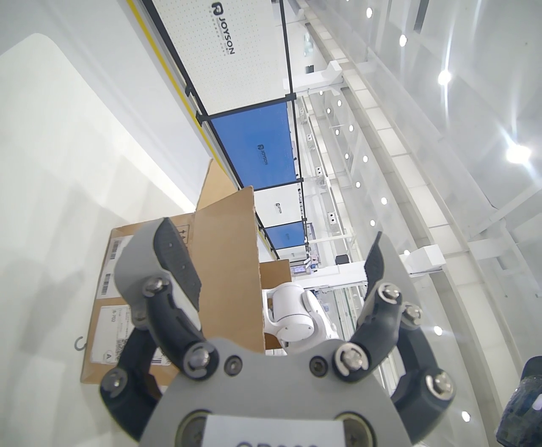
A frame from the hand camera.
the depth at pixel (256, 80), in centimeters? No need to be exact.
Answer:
208 cm or so.
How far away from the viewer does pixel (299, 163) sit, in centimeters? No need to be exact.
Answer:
Maybe 301 cm.
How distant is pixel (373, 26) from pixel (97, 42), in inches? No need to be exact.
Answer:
Roughly 297 in in a straight line.
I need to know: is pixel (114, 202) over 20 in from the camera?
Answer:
No
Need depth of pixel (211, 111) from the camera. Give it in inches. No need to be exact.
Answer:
Roughly 91 in.
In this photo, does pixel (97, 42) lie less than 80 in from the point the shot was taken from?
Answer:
Yes
